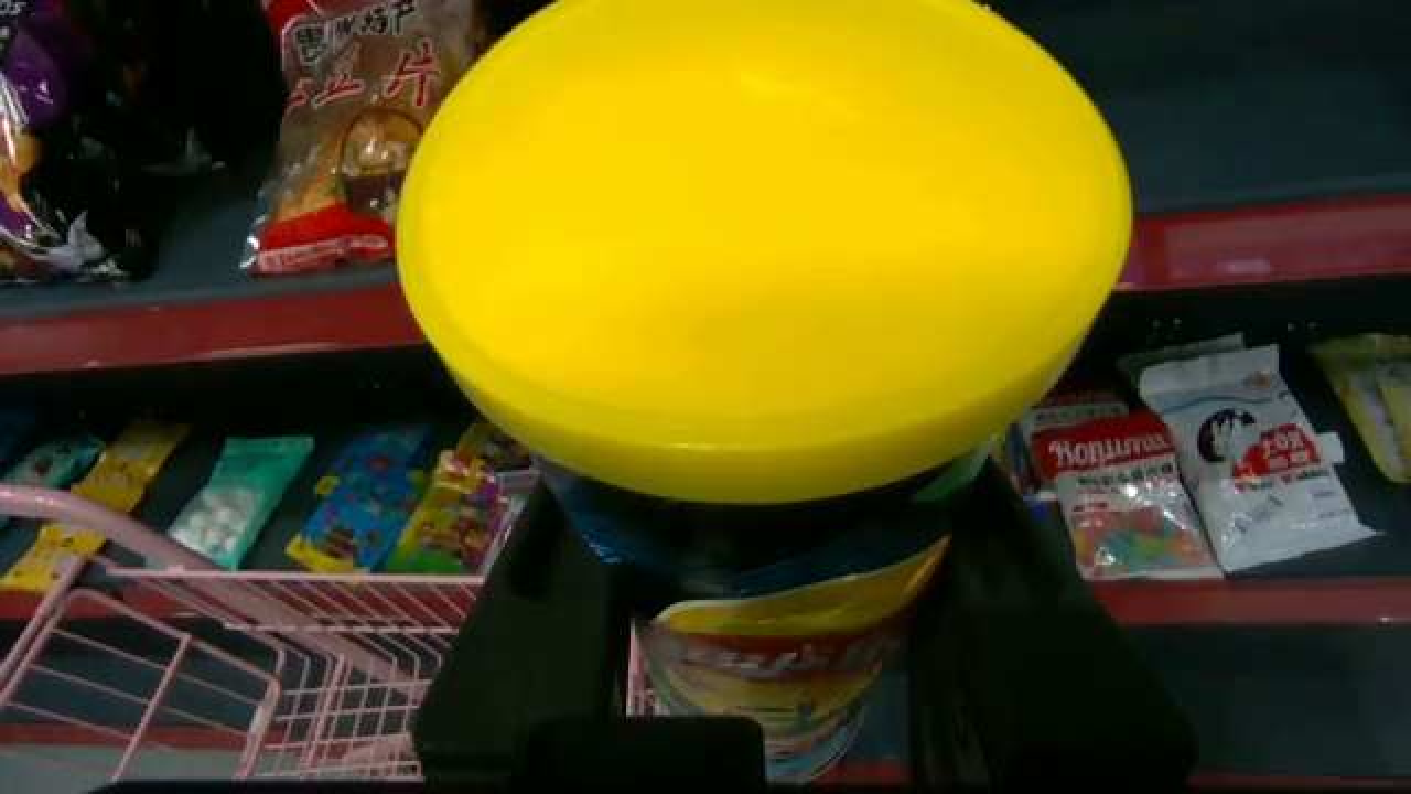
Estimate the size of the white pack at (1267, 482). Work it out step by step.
Real span: about 20.9 cm
Opposite edges: (1208, 355), (1300, 553)
Apparent span = sqrt((1300 - 1208)^2 + (553 - 355)^2) = 218 px
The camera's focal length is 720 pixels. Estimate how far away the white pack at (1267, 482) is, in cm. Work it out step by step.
Depth = focal length * real span / apparent span = 720 * 20.9 / 218 = 69.0 cm
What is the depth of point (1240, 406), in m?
0.713
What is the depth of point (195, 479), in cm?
92.3
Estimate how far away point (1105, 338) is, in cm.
81.4
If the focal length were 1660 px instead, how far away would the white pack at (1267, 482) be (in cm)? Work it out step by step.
Depth = focal length * real span / apparent span = 1660 * 20.9 / 218 = 159.1 cm
